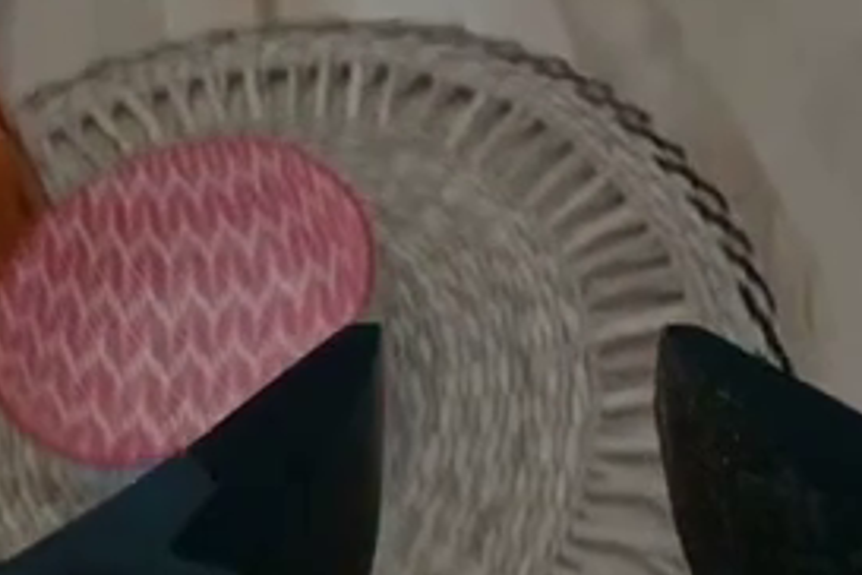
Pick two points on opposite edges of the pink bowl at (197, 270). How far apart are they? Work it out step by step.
True size ≈ 11.9 cm
Edges: (5, 413), (329, 171)
Size in the image = √((329 − 5)² + (413 − 171)²) = 404 px
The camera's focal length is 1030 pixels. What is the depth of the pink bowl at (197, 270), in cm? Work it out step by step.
Depth = focal length × true size / size in the image = 1030 × 11.9 / 404 = 30.3 cm
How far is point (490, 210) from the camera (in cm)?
39.3
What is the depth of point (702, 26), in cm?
45.7
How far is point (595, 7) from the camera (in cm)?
47.4
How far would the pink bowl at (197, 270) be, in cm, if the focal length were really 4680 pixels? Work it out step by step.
Depth = focal length × true size / size in the image = 4680 × 11.9 / 404 = 137.9 cm
